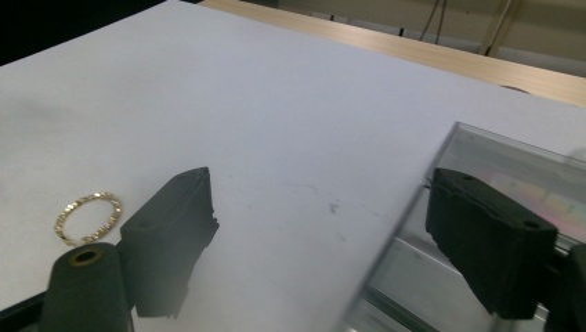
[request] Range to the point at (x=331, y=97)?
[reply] 0.304 m
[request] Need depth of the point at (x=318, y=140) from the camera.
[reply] 0.261 m
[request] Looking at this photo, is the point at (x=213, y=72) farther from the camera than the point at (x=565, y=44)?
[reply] no
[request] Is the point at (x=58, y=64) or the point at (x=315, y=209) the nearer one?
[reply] the point at (x=315, y=209)
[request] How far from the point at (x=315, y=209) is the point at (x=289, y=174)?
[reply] 0.038 m
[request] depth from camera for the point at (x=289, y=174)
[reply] 0.236 m
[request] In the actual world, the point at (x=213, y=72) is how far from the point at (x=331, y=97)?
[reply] 0.146 m
